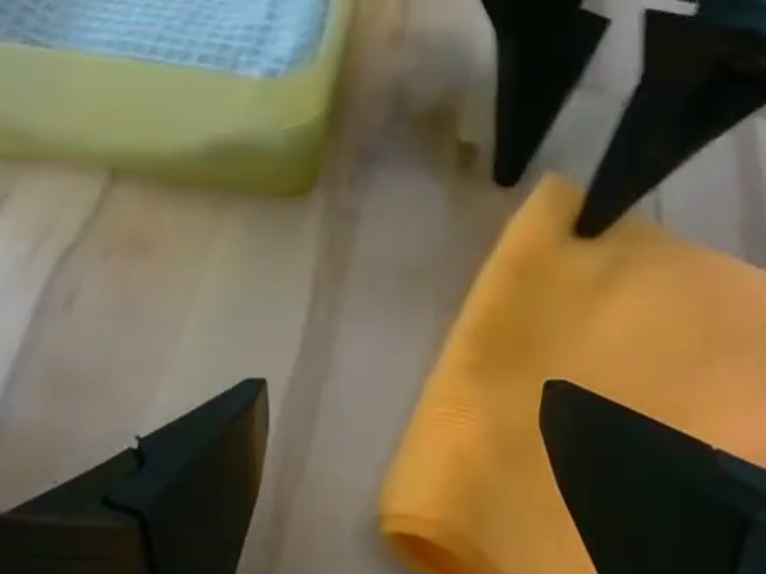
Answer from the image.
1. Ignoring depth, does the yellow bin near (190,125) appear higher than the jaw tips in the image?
yes
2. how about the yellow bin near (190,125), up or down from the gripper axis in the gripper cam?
up
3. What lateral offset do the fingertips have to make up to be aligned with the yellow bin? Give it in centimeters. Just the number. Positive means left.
7.0
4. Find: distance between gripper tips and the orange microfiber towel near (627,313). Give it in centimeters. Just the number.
11.4
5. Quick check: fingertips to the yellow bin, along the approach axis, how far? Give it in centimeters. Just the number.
10.7
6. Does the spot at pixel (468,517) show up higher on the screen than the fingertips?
no
